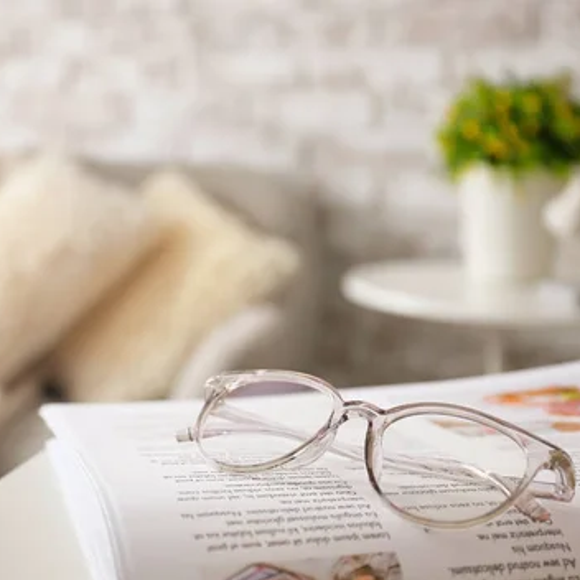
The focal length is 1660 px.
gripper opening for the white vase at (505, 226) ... 0.12 metres.
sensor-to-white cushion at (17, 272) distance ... 2.50 metres.
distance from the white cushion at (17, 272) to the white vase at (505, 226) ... 0.73 metres.
